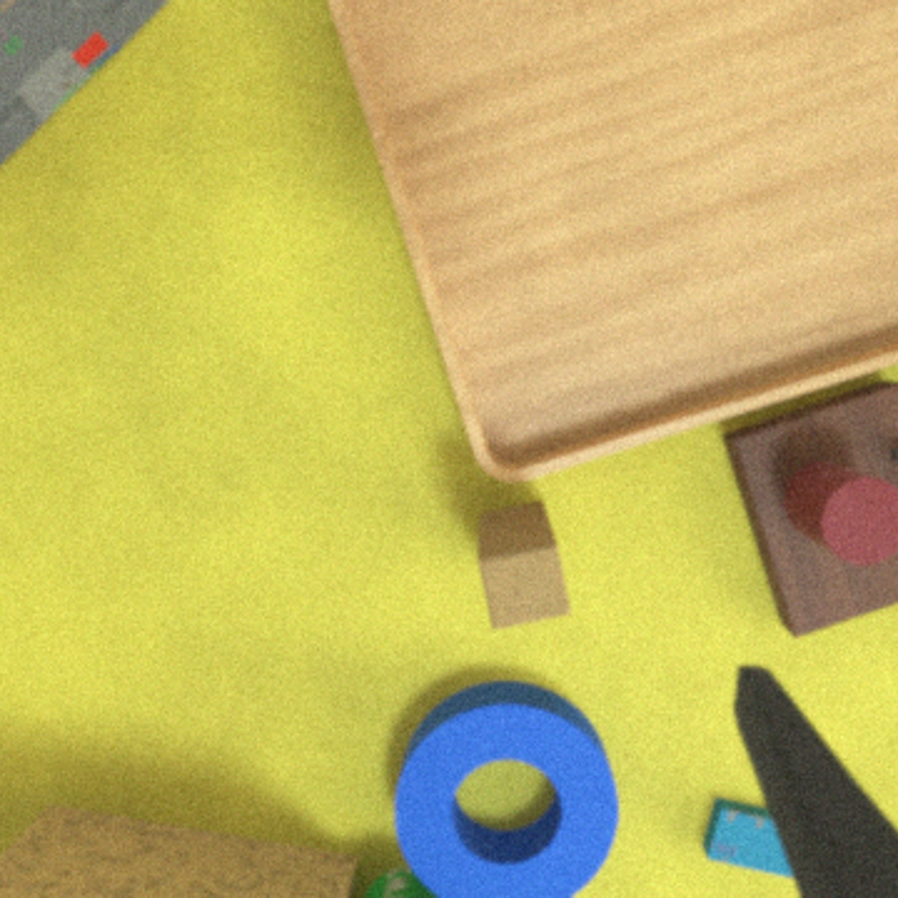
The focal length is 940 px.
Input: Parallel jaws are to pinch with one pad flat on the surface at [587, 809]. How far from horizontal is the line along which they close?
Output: 90 degrees
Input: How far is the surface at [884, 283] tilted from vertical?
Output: 90 degrees
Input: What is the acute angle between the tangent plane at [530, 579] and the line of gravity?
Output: 90 degrees
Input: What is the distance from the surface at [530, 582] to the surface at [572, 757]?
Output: 0.076m
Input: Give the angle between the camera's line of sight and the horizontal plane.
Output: 83 degrees
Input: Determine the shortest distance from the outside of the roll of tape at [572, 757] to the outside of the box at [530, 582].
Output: 0.035m
